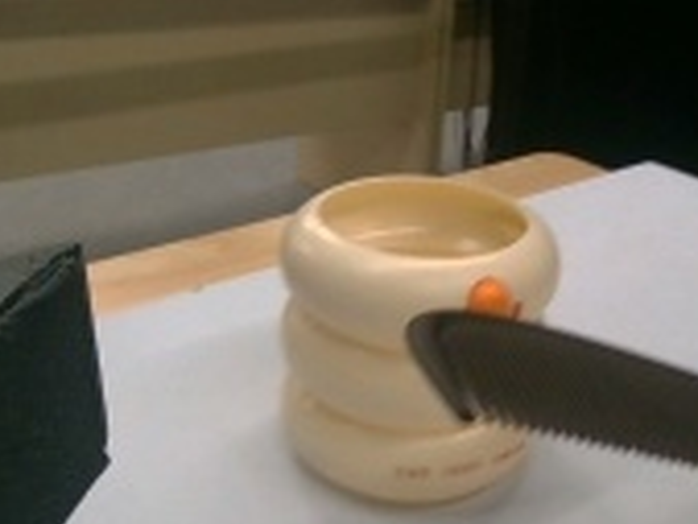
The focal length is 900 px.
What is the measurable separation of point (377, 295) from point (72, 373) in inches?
8.26

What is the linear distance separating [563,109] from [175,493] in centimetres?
139.6

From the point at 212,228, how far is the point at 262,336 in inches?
69.16

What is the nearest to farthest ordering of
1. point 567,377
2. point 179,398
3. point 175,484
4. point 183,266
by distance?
1. point 567,377
2. point 175,484
3. point 179,398
4. point 183,266

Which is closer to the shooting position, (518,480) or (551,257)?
(551,257)

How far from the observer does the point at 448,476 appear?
322 millimetres

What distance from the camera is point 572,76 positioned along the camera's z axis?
5.200ft

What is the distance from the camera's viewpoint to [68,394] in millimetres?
88

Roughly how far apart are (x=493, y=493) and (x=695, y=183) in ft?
1.299

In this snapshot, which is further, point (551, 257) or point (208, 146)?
point (208, 146)

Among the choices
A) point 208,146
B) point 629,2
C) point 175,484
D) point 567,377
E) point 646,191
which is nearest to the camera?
point 567,377

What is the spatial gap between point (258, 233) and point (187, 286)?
0.086 m

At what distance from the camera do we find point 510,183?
2.272 ft

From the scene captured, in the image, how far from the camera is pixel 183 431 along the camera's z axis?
376mm

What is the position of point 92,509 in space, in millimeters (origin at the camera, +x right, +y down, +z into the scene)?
(-91, 89, 334)

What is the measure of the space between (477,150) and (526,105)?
1.631ft

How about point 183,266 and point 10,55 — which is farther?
point 10,55

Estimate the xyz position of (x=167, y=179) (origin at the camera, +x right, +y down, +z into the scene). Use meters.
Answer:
(-0.471, -0.219, 2.437)

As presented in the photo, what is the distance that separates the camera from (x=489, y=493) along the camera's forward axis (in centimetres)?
34.1

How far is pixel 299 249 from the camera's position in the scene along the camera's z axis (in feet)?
1.042

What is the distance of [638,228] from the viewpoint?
57.5 centimetres

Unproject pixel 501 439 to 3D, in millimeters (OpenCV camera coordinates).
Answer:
(57, 66, 329)

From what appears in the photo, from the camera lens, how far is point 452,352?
0.170 meters
